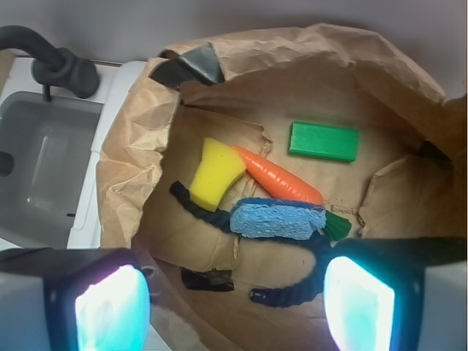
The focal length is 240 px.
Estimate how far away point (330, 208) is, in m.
0.23
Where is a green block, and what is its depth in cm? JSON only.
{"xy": [323, 141], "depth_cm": 22.0}
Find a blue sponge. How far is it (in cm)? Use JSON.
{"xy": [278, 219], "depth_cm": 18.4}
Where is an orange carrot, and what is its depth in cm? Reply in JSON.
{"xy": [279, 176], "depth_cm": 21.2}
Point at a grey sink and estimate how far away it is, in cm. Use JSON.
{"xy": [40, 168], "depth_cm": 33.9}
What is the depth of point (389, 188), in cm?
21.7
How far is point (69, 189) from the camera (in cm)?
33.3
